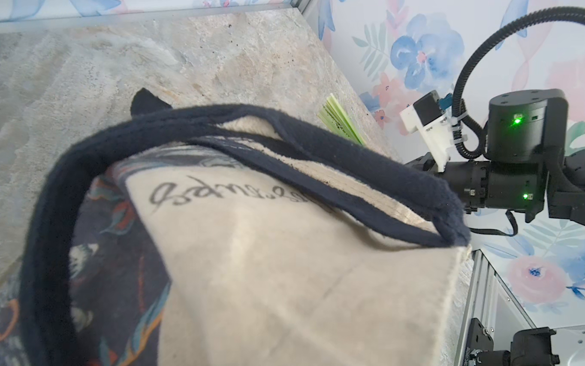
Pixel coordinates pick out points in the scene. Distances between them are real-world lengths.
1. how far away is point (x=287, y=70) from point (x=208, y=3)
15.7cm
2. What's the camera's distance to point (x=519, y=111)?
27.2cm
3. From where this photo was taken, how far away is point (x=287, y=70)?
55.2cm
